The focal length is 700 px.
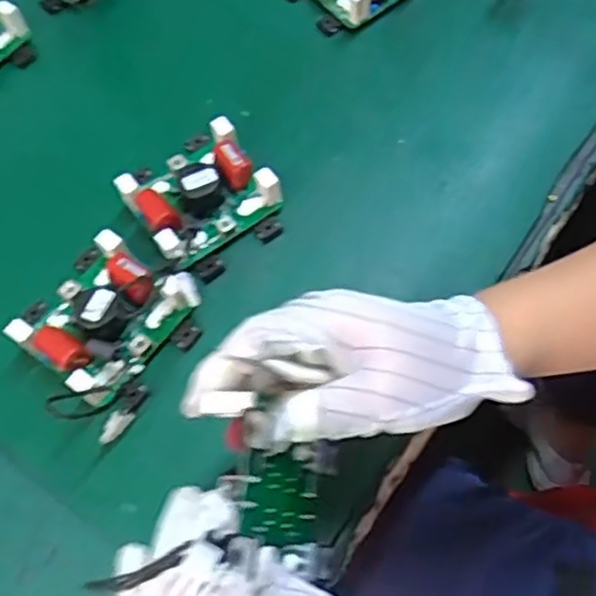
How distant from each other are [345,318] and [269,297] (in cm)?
15.4

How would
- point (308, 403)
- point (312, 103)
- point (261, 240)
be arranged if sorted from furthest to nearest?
point (312, 103), point (261, 240), point (308, 403)

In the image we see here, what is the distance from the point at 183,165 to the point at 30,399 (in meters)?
0.179

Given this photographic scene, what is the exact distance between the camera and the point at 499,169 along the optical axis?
0.489 m

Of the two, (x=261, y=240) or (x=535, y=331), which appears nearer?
(x=535, y=331)

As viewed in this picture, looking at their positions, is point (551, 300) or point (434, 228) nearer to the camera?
point (551, 300)

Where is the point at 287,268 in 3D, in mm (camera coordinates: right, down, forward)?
(-7, -20, 466)

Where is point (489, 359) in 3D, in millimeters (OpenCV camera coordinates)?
(87, 27, 318)

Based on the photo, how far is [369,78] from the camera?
527 millimetres

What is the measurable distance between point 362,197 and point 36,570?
0.998 ft

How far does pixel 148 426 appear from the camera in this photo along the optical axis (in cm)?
42.4

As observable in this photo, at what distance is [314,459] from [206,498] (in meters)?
0.077

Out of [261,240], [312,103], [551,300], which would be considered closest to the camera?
[551,300]

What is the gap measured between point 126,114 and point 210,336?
20.6cm

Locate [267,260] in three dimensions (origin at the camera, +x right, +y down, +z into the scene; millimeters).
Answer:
(-20, -26, 468)

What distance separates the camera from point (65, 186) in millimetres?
528

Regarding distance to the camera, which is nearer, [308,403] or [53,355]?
[308,403]

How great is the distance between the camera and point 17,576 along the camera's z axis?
15.76 inches

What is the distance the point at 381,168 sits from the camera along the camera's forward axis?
19.78 inches

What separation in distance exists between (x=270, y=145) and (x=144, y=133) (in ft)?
0.325

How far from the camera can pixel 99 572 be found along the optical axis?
15.64 inches

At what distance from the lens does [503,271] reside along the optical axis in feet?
1.501

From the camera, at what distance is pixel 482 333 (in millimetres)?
322
